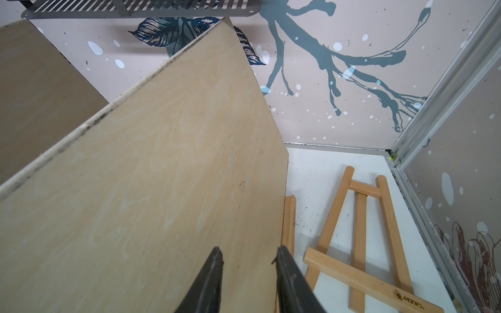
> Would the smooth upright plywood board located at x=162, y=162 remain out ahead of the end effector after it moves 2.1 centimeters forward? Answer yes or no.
yes
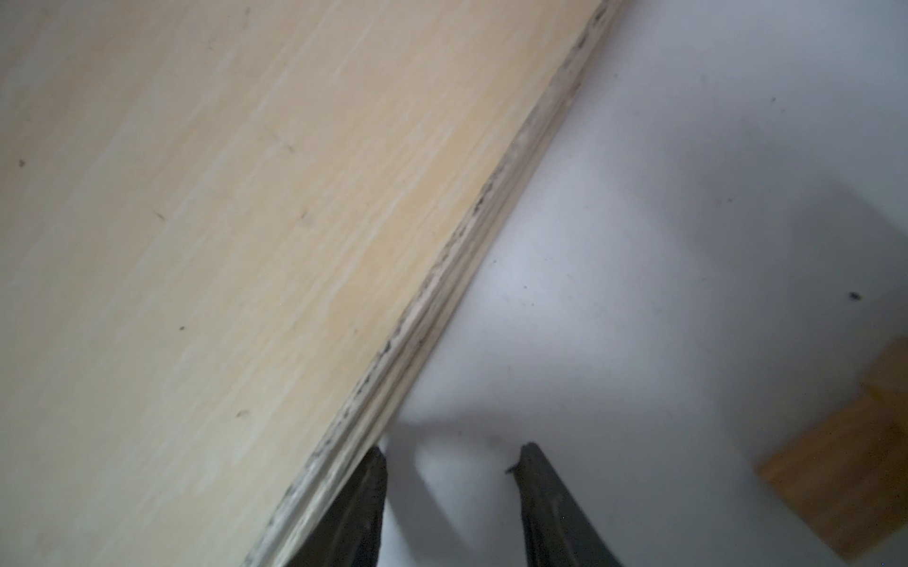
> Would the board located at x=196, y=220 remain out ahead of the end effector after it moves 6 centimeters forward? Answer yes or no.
no
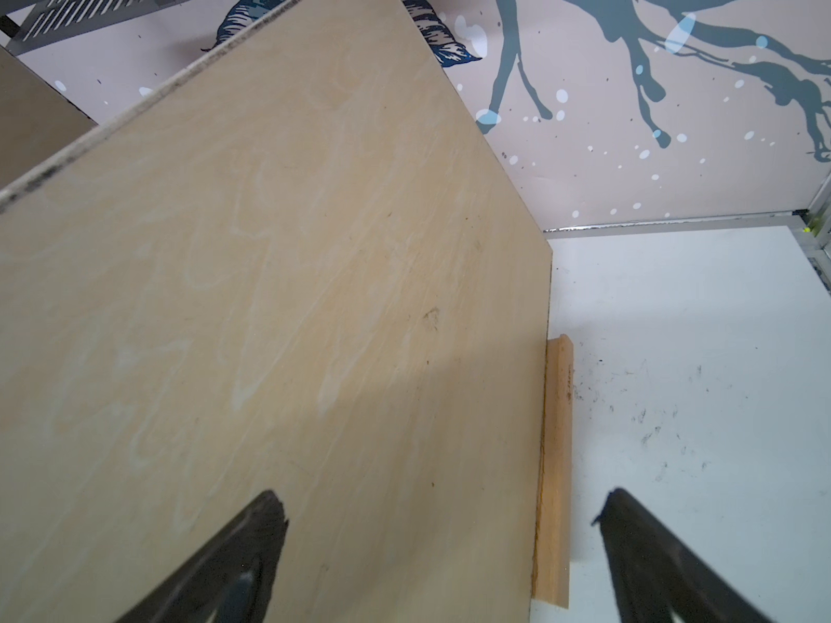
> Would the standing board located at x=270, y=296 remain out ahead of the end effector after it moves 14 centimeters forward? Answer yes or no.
no
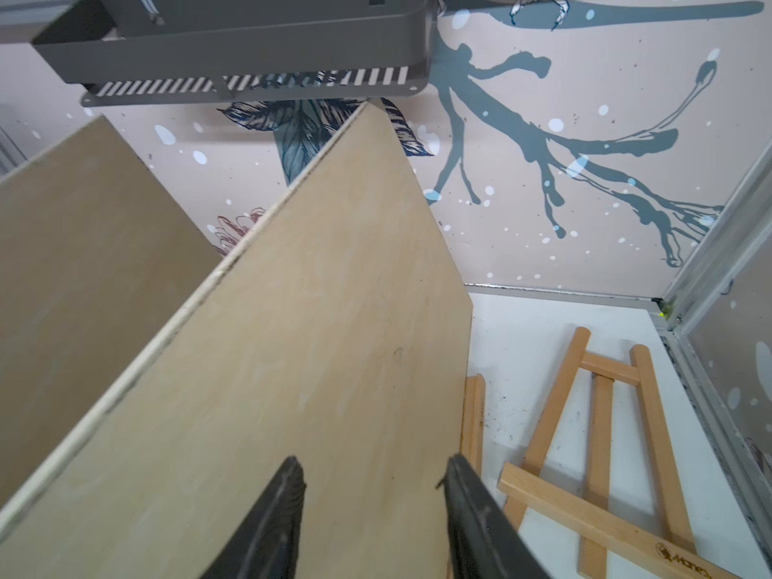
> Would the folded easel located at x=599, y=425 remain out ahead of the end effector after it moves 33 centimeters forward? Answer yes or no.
no
